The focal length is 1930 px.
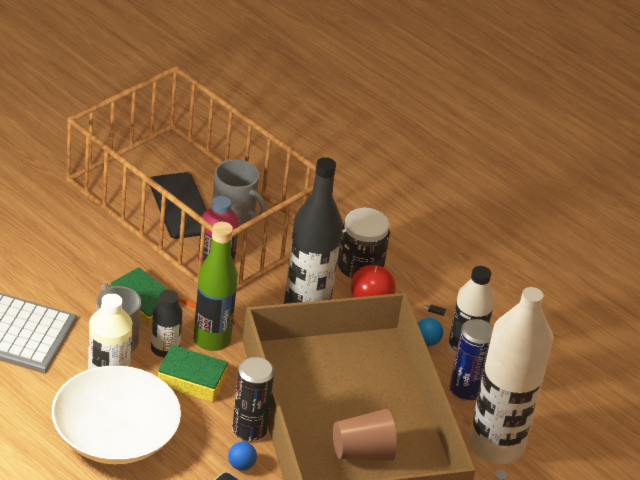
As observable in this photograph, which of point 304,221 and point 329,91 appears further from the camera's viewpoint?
point 329,91

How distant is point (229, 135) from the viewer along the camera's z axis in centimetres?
331.8

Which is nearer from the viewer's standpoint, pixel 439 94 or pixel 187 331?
pixel 187 331

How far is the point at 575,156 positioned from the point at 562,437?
0.709m

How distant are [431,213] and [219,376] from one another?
0.587 metres

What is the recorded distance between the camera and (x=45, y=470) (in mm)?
2810

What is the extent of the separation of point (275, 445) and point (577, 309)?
0.616 meters

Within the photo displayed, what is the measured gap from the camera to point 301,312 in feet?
9.952

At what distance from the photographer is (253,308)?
9.856 ft

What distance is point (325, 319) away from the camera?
10.029ft

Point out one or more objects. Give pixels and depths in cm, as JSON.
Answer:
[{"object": "cup", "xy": [366, 437], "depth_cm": 283.5}, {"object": "bowl", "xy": [116, 414], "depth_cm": 290.1}]

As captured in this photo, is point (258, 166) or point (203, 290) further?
point (258, 166)

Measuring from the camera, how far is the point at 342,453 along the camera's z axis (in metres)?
2.838

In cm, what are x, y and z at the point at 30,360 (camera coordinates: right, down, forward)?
(-44.4, 18.5, 295.4)

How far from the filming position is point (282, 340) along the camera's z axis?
120.49 inches

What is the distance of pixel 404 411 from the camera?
297.1cm

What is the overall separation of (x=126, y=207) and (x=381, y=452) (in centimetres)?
70.1

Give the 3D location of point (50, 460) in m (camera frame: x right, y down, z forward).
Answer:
(-0.395, 0.324, 2.825)
